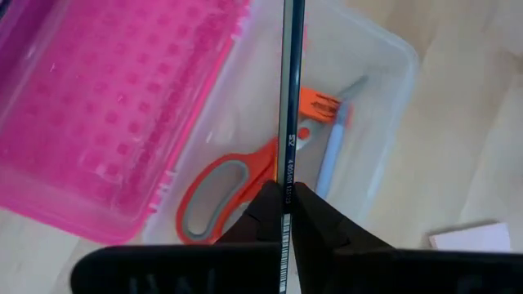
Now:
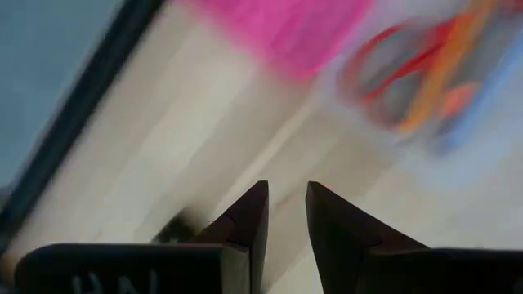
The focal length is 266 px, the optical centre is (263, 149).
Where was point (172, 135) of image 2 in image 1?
out of view
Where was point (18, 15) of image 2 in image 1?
out of view
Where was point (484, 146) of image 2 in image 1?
hidden
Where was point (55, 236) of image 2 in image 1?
out of view
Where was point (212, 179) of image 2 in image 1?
out of view
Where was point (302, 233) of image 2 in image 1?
out of view
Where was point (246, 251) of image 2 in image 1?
on the gripper
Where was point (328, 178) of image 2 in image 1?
out of view
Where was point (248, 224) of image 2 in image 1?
on the gripper
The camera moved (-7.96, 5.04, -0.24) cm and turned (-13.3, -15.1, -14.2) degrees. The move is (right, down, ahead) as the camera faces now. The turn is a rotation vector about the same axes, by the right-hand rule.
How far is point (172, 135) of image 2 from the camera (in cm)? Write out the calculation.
In image 1: out of view, so can't triangulate
Depth: about 25.4 cm
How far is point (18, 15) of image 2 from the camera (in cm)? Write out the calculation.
In image 1: out of view, so can't triangulate
Depth: about 25.3 cm
